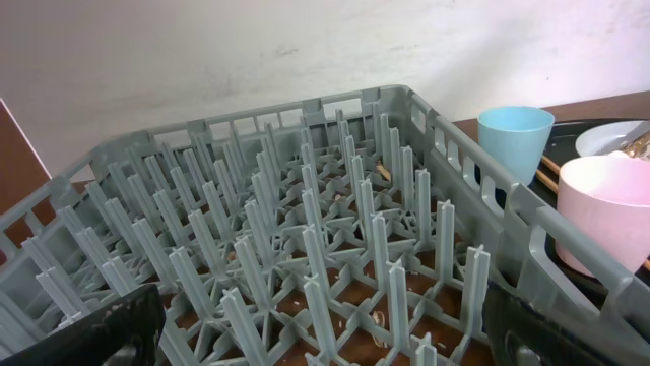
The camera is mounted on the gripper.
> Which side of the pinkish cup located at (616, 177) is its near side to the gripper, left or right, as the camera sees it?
left
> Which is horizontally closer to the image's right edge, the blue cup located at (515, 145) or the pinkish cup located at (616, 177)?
the pinkish cup
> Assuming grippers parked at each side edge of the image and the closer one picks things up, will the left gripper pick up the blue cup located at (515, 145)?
no
